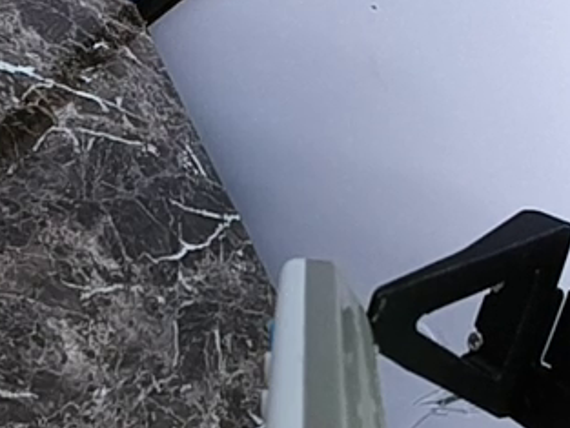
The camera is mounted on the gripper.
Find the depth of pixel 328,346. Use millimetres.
113 millimetres or so.
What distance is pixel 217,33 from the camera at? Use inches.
29.9 inches or so.
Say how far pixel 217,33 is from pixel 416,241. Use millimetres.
Straight line: 352 millimetres.
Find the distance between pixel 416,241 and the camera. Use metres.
Looks like 0.667 metres.
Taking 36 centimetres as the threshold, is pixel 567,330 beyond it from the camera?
No
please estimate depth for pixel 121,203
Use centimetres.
About 49.6 centimetres.
